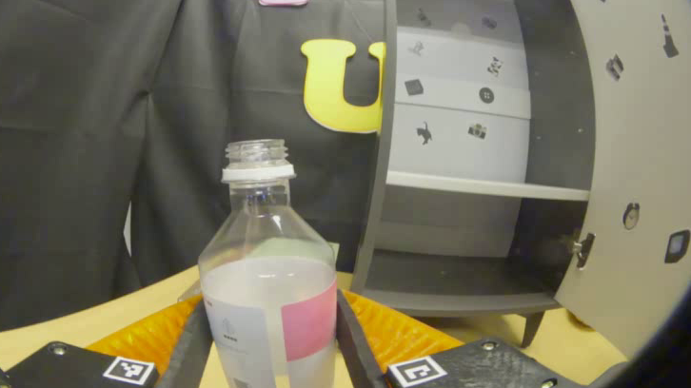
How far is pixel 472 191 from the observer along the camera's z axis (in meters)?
0.419

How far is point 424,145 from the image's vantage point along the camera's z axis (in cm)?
70.0

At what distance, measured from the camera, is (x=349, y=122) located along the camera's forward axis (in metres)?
0.838

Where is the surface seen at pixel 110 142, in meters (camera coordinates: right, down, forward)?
(-0.720, -0.159, 0.724)

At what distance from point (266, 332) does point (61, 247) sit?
0.921 m

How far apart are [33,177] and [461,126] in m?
1.105

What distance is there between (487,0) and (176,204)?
122.8 cm

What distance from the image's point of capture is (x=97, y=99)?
63.5cm

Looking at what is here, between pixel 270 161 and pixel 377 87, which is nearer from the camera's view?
pixel 270 161

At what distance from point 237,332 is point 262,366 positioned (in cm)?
2.2

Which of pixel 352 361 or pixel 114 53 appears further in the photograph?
pixel 114 53

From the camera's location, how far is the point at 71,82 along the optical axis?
0.526m

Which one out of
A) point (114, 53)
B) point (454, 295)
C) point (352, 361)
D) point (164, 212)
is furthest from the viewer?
point (164, 212)

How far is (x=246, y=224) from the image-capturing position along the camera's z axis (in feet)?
0.379

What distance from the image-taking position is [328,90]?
84.2cm

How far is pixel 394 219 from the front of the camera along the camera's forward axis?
68.7 centimetres

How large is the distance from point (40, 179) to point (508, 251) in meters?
1.228

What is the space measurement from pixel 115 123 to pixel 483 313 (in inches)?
42.89

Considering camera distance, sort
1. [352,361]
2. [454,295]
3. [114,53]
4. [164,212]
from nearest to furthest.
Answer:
[352,361] < [454,295] < [114,53] < [164,212]

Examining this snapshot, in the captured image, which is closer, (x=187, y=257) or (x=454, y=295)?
(x=454, y=295)

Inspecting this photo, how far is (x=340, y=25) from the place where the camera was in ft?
2.786

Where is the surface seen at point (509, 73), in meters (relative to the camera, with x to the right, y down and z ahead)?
(0.448, -0.318, 0.653)

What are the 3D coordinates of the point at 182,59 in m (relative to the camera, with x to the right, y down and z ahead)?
(-0.548, -0.519, 0.834)
